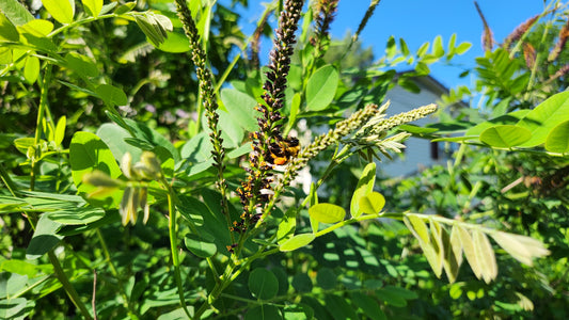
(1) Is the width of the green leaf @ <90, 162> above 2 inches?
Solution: No
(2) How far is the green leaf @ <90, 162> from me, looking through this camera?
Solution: The depth is 10.7 inches.
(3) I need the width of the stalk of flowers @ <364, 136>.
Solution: roughly 0.6 inches
